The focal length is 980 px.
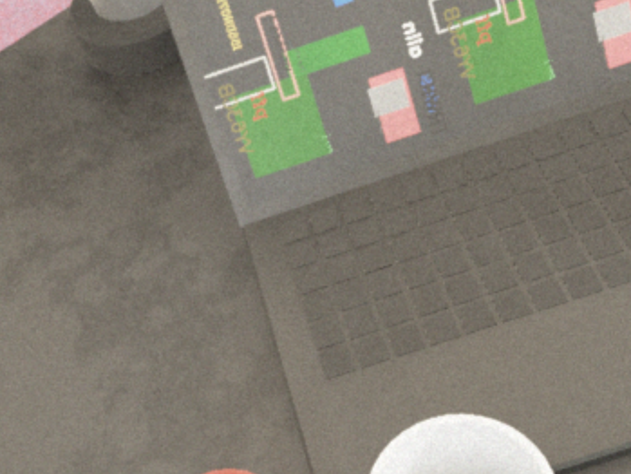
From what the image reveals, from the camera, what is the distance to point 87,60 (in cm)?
71.7

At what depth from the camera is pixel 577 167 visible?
56.2 centimetres

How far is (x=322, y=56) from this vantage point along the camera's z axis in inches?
22.14

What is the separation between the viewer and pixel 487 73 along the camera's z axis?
57.4 cm

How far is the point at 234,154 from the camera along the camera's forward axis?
571 mm

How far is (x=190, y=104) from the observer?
2.215 ft
